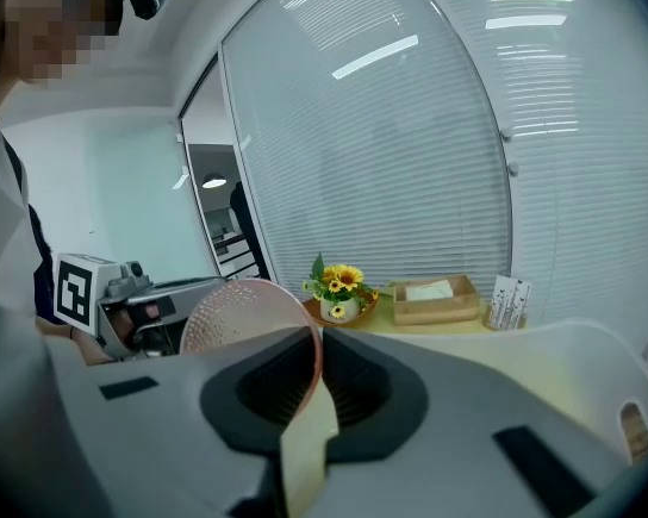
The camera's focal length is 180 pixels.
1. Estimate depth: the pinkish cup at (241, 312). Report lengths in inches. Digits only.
5.1
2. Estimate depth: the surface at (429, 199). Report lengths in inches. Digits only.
18.5
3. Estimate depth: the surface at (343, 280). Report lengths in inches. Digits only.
19.9
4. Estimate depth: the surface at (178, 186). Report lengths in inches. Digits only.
46.3
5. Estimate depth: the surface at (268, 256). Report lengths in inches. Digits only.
38.7
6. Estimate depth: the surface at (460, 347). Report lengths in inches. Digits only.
5.4
